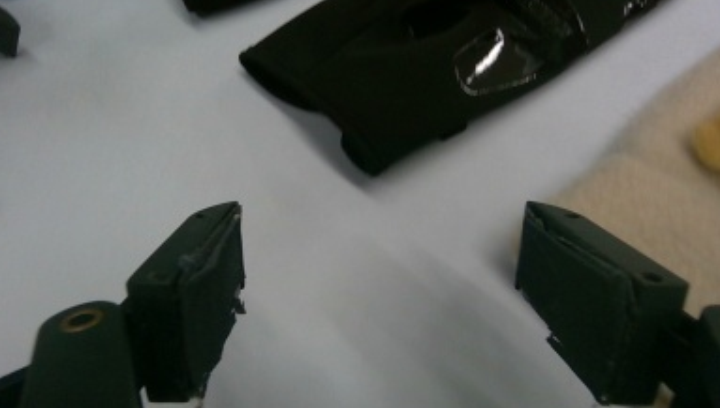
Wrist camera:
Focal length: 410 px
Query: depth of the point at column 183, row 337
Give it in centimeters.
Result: approximately 6.5 centimeters
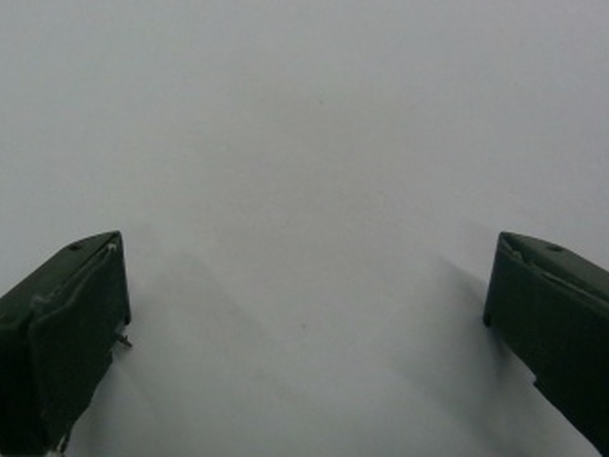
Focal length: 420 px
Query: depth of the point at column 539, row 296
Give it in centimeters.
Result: approximately 7.6 centimeters
